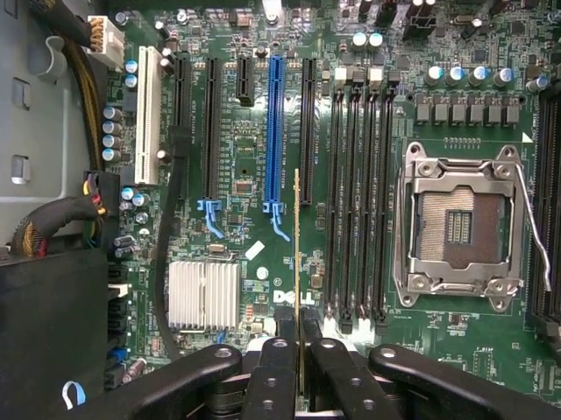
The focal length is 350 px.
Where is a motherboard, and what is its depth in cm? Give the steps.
Pixel: (369, 140)
Endpoints: (121, 203), (550, 203)
Size in the image = 550 - 121 = 429 px
True size ≈ 26.6 cm
Depth = focal length × true size / size in the image = 350 × 26.6 / 429 = 21.7 cm
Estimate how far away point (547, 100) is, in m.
0.203
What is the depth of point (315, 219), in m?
0.221
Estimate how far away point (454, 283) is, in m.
0.210
